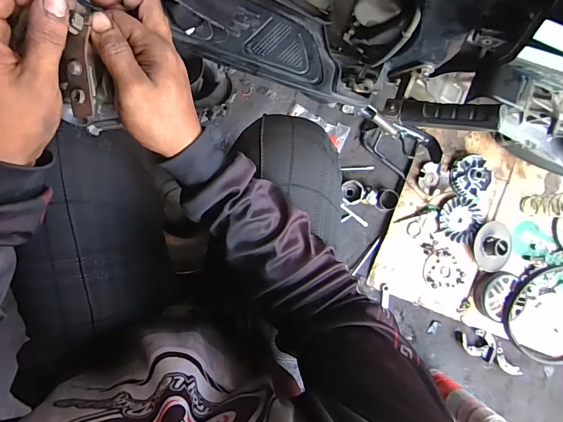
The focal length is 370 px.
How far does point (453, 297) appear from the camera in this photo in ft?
2.931

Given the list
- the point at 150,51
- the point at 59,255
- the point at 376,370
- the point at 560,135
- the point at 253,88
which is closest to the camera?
the point at 150,51

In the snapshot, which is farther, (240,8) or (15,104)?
(240,8)

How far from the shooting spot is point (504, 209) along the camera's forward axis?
0.923 m

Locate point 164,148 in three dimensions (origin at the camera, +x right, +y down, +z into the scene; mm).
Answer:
(-97, -52, 302)

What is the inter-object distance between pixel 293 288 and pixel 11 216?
0.250 meters

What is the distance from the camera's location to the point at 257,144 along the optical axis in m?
0.416

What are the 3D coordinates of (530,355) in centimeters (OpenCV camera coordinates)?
(58.7, 34.1, 91.0)

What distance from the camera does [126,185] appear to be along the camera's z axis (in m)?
0.416

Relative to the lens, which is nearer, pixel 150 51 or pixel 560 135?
pixel 150 51

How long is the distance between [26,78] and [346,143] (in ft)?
2.307

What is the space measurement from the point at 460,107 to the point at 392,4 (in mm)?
156

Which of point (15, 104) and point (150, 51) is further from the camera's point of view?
point (150, 51)

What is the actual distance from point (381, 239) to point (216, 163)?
2.055ft

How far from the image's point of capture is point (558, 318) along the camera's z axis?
92.5 cm

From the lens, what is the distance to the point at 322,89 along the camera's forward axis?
0.568 meters

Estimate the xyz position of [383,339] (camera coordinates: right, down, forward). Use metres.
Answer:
(0.097, 0.123, 0.360)

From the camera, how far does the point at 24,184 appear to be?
0.953 ft

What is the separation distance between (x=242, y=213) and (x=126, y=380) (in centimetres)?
18.0

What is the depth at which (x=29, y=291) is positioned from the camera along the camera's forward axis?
40.6 cm

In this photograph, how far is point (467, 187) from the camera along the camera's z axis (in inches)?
34.45

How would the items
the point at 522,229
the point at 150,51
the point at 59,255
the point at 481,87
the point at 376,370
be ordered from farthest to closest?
the point at 522,229
the point at 481,87
the point at 59,255
the point at 376,370
the point at 150,51

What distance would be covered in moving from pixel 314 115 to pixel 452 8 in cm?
46.2
